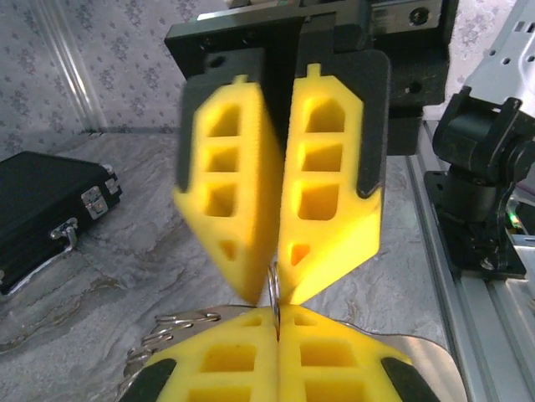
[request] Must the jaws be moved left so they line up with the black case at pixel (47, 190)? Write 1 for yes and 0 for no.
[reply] 1
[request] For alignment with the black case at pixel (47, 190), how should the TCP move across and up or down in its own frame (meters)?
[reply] 0.293 meters left; 0.095 meters down.
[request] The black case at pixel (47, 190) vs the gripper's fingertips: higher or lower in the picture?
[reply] Higher.
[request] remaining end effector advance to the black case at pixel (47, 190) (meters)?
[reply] Approximately 0.310 meters.
